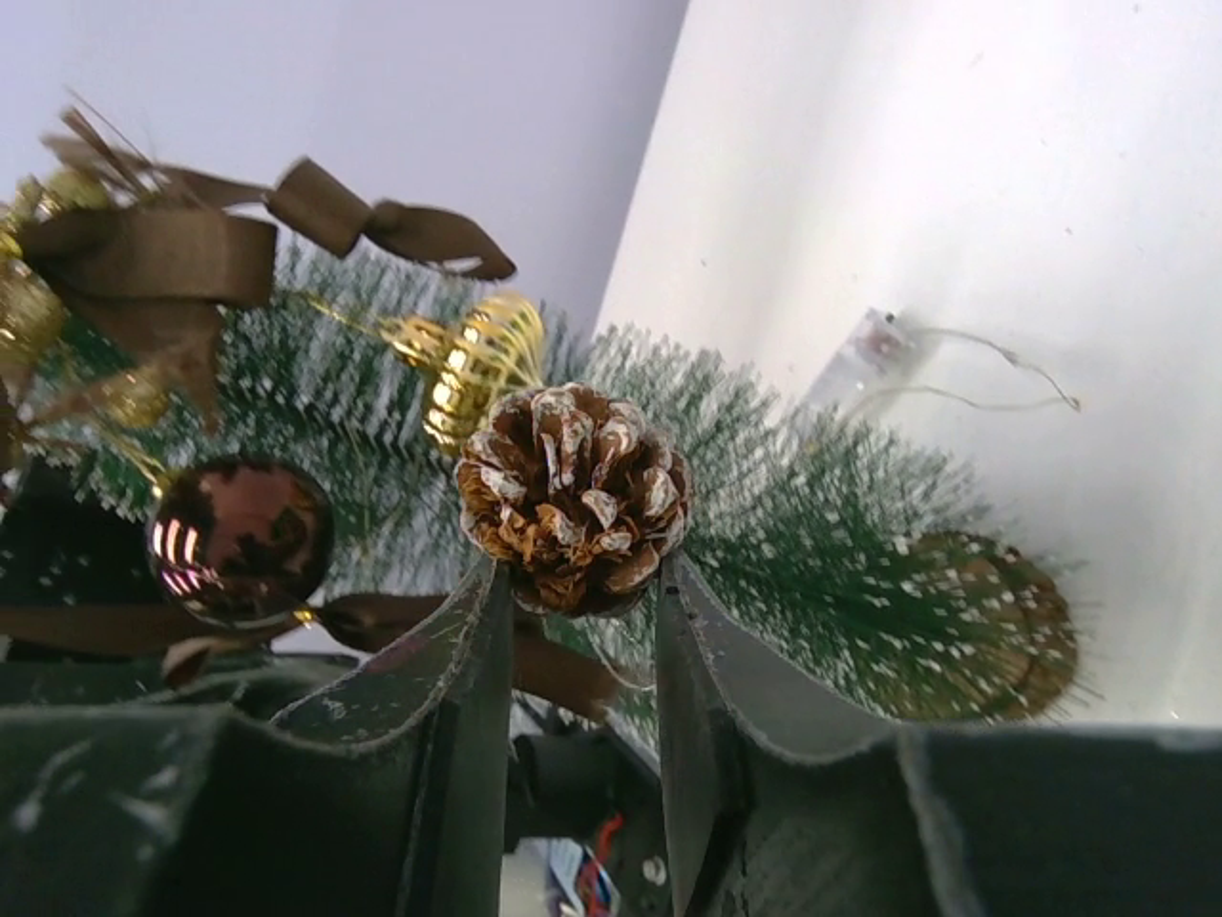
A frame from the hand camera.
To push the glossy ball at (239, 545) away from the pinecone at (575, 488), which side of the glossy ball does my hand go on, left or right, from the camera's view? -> right
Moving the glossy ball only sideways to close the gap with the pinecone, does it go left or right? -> right
